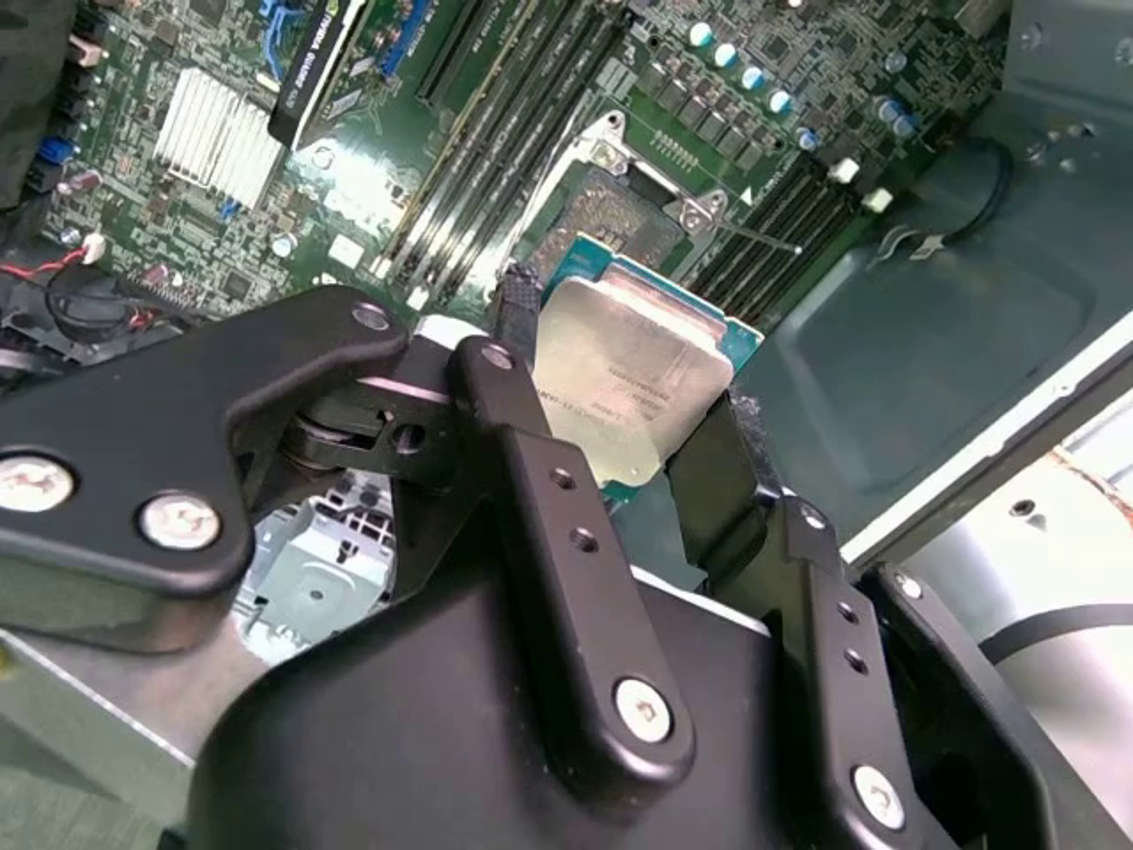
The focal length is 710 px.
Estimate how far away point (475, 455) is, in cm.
9.4
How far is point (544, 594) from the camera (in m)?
0.07
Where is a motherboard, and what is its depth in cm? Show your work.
Location: (399, 149)
Edge pixels: (66, 165), (928, 165)
Size in pixels = 928 - 66 = 862 px
True size ≈ 37.1 cm
Distance from the camera = focal length · true size / size in pixels = 710 · 37.1 / 862 = 30.6 cm
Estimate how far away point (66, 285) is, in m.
0.33
